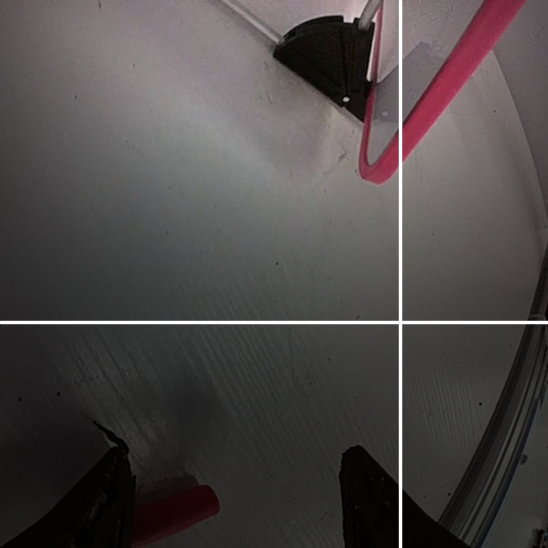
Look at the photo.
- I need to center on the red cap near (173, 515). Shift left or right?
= left
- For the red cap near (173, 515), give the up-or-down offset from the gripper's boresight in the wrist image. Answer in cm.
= down by 2.3
